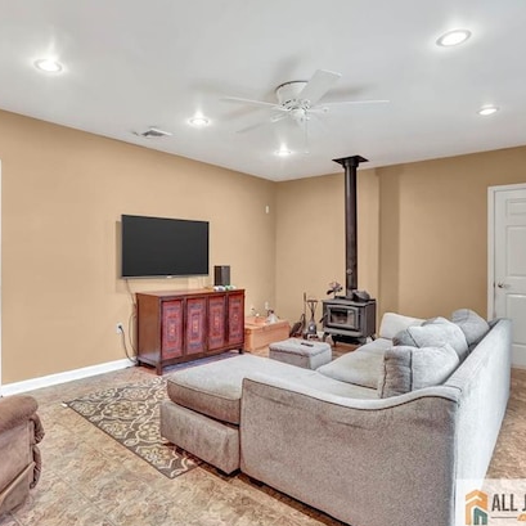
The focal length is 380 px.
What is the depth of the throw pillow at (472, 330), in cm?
282.2
